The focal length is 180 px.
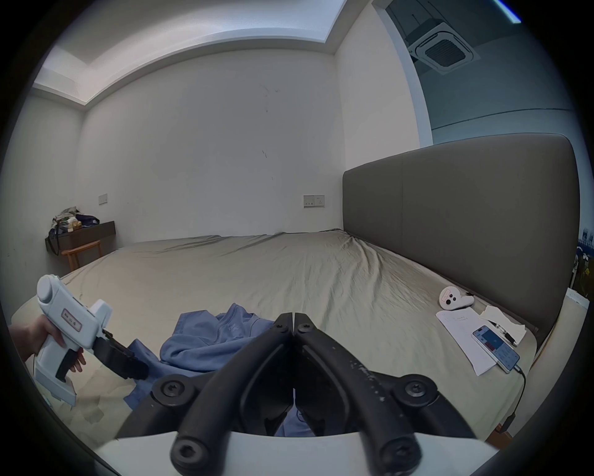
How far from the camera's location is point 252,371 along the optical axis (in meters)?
0.055

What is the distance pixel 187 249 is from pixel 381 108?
1.502m

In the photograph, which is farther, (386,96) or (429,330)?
(386,96)

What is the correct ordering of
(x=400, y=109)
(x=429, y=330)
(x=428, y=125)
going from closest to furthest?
(x=429, y=330), (x=428, y=125), (x=400, y=109)

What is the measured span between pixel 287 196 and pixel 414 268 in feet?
3.472

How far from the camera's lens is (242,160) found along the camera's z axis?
49.96 inches

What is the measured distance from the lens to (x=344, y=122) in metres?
1.294

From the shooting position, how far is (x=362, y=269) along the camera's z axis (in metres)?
0.671

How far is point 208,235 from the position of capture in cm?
135.1

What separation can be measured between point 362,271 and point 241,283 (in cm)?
45.5

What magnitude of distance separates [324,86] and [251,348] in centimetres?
186.5

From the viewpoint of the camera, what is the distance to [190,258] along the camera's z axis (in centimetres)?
84.6

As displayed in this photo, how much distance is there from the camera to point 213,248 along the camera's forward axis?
1.041 metres

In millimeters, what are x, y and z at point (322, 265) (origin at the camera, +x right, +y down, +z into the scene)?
(107, 115, 736)

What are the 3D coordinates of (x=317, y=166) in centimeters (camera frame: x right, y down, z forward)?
(17.1, -59.9, 137.3)

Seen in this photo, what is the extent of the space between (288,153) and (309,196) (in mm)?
397

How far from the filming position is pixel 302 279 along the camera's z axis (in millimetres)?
614

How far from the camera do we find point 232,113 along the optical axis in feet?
3.805

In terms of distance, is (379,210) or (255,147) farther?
(255,147)

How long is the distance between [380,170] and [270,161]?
2.780 ft

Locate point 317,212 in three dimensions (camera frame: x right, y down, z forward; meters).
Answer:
(0.171, -0.219, 1.457)

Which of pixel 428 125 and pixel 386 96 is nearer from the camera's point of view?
pixel 428 125

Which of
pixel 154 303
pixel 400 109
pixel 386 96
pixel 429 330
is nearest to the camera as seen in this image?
pixel 429 330
